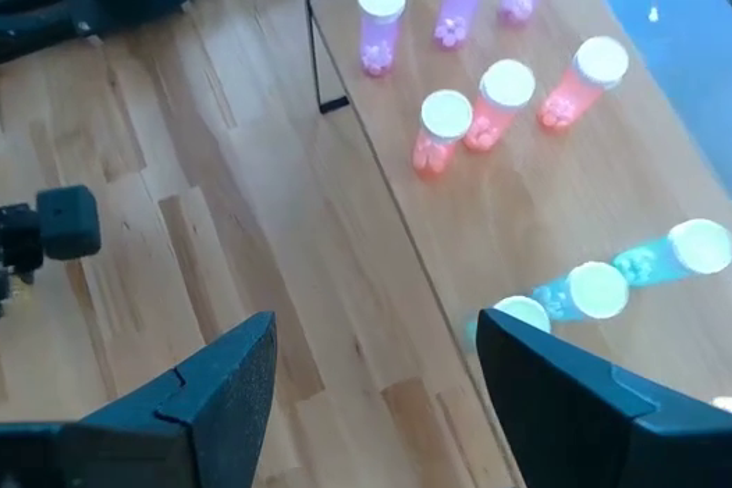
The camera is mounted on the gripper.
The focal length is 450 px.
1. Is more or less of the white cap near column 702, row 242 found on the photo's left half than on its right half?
Less
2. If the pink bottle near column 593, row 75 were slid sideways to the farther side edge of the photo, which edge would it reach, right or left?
Left
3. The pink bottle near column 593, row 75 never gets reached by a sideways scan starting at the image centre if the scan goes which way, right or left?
Left
